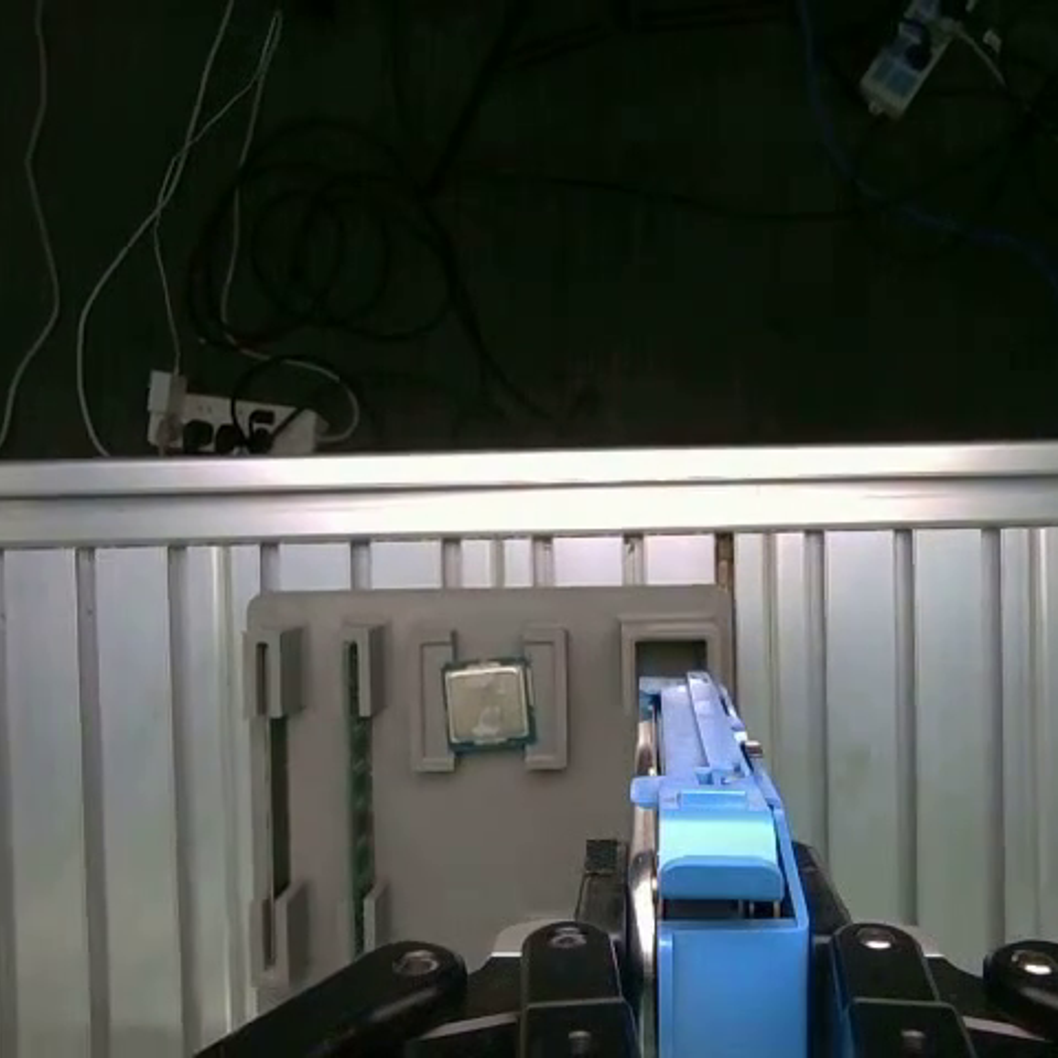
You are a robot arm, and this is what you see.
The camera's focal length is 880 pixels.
Which way must the processor chip move to reach the power strip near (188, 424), left or right? left
Which way, up or down in the image, would the processor chip have to slide to end up at the power strip? up
Which way does the processor chip need to move relative to the camera to reach the power strip, farther or closer? farther
Is the processor chip less than 2.3cm wide from edge to edge? Write 1 for yes and 0 for no. 0
